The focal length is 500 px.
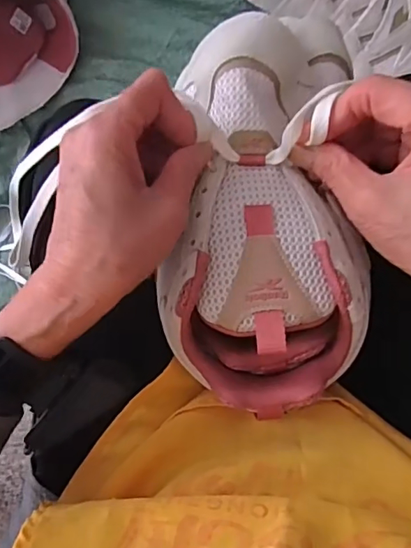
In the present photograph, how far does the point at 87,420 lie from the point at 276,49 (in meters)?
0.249

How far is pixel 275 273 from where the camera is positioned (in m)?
0.281

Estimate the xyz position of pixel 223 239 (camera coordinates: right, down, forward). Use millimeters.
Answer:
(9, -19, 288)

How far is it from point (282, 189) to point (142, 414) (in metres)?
0.168

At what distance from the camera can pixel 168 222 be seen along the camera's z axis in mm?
255

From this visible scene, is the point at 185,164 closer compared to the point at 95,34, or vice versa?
the point at 185,164

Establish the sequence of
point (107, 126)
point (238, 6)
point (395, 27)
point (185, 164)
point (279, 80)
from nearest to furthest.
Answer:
point (107, 126) < point (185, 164) < point (279, 80) < point (395, 27) < point (238, 6)

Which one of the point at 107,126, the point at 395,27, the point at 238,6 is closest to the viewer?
the point at 107,126

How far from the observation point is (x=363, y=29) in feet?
2.108

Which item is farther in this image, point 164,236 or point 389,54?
point 389,54

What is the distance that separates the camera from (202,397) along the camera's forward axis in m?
0.335

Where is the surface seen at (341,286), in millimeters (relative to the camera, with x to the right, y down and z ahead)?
(72, 8, 283)

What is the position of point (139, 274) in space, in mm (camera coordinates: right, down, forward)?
(-34, 1, 250)

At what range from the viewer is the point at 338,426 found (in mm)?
321

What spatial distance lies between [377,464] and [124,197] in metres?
0.221

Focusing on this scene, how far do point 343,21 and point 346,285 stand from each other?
48.2cm

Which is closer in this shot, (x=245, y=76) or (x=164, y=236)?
(x=164, y=236)

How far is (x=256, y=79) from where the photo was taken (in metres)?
0.311

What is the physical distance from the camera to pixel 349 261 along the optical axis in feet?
0.967

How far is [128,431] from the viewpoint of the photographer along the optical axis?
12.78 inches

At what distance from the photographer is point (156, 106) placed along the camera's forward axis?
10.17 inches

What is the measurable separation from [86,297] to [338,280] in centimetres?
13.7

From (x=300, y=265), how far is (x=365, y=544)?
0.146 metres
